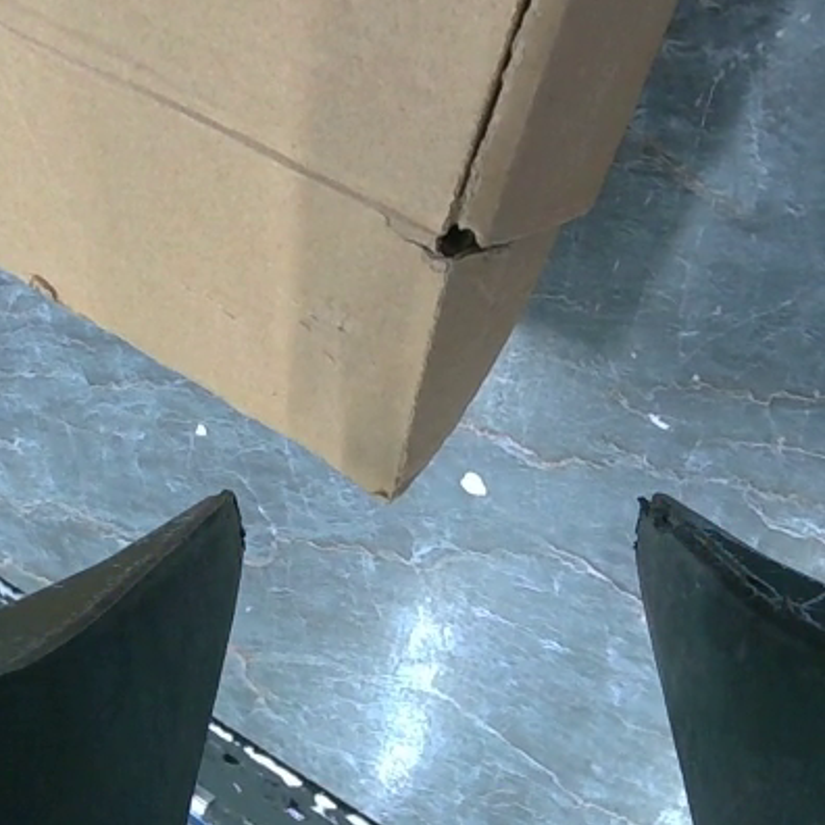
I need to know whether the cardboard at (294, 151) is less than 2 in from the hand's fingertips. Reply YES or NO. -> NO
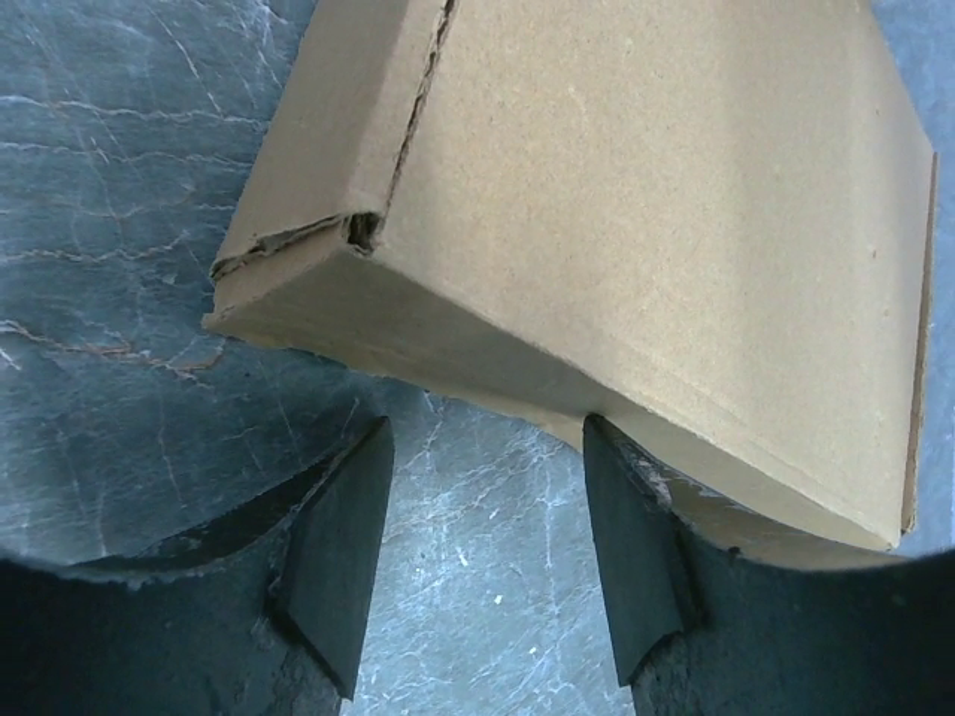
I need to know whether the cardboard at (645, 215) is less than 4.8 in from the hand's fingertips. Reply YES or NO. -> YES
